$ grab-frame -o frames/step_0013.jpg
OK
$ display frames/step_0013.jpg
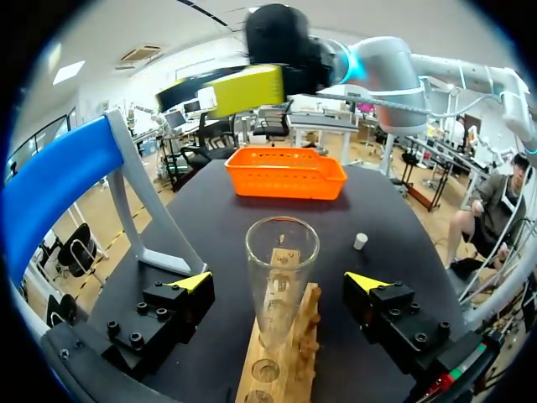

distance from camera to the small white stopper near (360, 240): 30 cm
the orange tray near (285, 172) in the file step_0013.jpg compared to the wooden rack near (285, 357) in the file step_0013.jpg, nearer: the wooden rack
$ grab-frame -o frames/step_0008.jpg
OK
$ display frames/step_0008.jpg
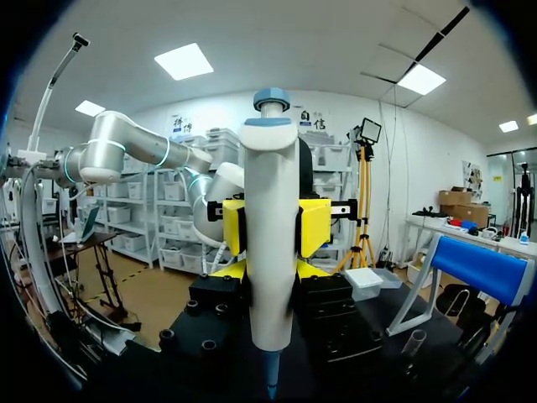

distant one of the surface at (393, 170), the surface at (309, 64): the surface at (393, 170)
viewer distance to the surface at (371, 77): 165 cm
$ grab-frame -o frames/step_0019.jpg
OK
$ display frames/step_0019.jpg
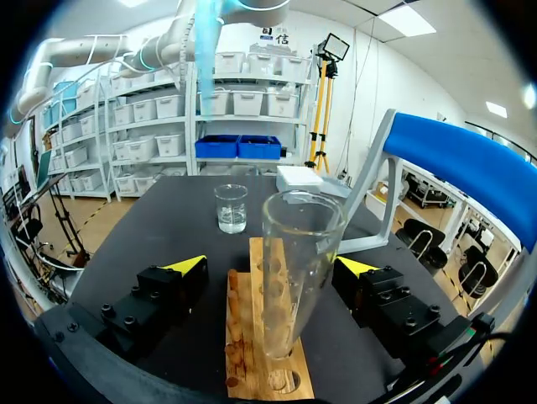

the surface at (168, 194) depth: 47 cm
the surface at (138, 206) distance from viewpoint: 39 cm
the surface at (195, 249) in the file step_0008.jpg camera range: 202 cm
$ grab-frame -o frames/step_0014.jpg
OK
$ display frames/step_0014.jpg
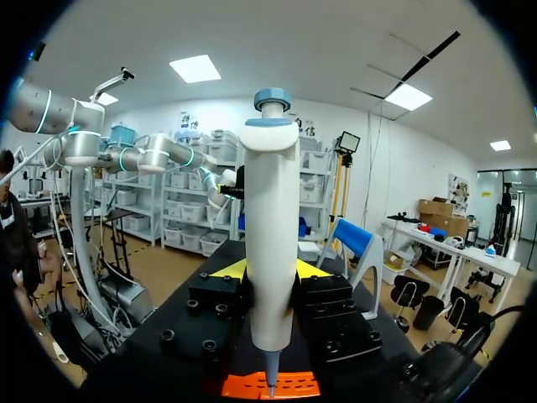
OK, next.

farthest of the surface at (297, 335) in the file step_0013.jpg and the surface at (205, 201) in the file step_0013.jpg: the surface at (205, 201) in the file step_0013.jpg
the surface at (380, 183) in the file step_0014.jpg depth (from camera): 263 cm
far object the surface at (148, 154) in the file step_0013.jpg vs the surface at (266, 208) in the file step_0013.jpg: the surface at (148, 154) in the file step_0013.jpg
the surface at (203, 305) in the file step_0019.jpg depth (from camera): 20 cm
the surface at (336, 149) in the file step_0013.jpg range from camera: 324 cm
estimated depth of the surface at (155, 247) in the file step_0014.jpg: 222 cm
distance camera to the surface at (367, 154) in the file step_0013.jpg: 316 cm
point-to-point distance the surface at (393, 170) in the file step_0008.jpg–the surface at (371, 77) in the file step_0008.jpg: 141 cm
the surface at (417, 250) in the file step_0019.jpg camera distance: 81 cm
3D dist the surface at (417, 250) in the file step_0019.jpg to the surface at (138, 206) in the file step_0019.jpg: 141 cm
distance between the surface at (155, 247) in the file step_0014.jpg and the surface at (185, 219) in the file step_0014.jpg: 82 cm
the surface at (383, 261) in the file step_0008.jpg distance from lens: 217 cm
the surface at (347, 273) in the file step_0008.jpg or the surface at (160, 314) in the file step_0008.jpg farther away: the surface at (160, 314) in the file step_0008.jpg
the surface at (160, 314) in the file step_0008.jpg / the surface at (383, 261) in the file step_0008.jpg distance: 289 cm
